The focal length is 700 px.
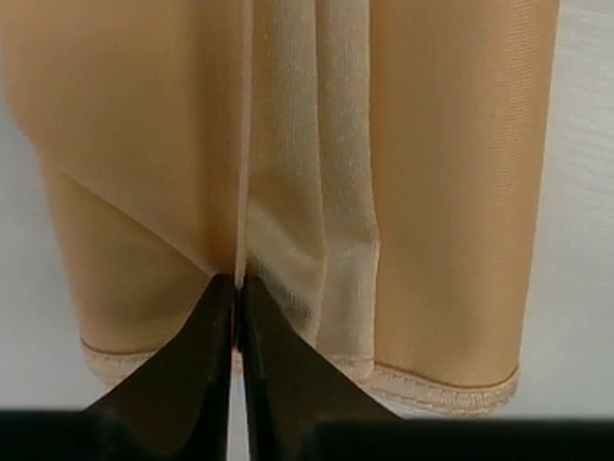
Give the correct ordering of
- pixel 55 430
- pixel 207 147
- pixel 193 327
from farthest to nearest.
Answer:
1. pixel 207 147
2. pixel 193 327
3. pixel 55 430

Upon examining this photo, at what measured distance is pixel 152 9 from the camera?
12.3 cm

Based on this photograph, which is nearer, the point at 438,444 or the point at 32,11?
the point at 438,444

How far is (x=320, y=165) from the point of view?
134 mm

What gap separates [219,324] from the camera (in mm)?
114

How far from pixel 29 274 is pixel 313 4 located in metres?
0.10

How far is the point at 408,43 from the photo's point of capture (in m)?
0.12

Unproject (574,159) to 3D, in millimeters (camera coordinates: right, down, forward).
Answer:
(51, -14, 137)

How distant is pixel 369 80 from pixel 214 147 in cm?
3.2

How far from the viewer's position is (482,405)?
15.1 centimetres

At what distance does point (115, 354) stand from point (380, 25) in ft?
0.31

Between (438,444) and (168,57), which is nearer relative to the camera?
(438,444)

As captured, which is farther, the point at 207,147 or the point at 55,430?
the point at 207,147

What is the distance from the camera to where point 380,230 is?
14.0cm

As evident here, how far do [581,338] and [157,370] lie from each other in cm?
10.5

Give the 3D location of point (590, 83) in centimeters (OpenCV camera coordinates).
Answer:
(5.1, -2.7, 13.0)

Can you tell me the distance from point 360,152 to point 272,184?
1.8cm

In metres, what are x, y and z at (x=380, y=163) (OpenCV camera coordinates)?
(0.014, -0.013, 0.134)

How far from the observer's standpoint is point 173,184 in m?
0.14

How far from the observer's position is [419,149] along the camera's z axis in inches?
5.10

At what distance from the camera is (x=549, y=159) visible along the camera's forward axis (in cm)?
13.8

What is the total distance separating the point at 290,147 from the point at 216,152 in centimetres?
1.5

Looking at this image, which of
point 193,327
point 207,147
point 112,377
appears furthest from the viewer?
point 112,377
